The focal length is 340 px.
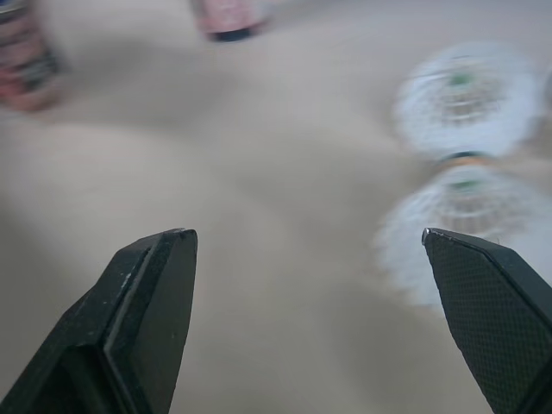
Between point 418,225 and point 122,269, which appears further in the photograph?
point 418,225

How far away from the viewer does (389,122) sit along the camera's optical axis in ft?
0.627

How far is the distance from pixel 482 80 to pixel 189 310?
0.691ft

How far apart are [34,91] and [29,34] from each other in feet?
0.130

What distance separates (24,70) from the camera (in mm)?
248

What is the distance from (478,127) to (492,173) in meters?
0.034

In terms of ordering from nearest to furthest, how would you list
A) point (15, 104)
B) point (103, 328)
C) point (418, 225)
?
point (103, 328), point (418, 225), point (15, 104)

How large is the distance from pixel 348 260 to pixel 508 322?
73mm

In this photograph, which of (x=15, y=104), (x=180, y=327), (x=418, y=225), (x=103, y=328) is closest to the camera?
(x=103, y=328)

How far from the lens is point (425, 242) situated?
9.9 centimetres

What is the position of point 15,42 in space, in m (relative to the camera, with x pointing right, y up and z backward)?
(-0.185, 0.117, -0.238)

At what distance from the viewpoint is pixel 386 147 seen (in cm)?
17.9

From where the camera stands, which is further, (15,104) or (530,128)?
(15,104)

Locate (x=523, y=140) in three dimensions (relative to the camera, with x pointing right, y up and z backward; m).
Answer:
(0.124, 0.034, -0.169)

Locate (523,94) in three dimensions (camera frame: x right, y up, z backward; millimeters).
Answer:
(139, 64, -189)

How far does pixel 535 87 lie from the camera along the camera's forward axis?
0.626 ft

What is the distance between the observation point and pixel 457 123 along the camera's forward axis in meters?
0.183

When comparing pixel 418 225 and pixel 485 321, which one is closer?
pixel 485 321

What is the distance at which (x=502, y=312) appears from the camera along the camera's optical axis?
0.066m

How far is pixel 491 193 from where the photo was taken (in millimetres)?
152

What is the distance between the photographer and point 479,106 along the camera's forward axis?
7.42 inches

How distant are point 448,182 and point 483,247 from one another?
0.302 feet
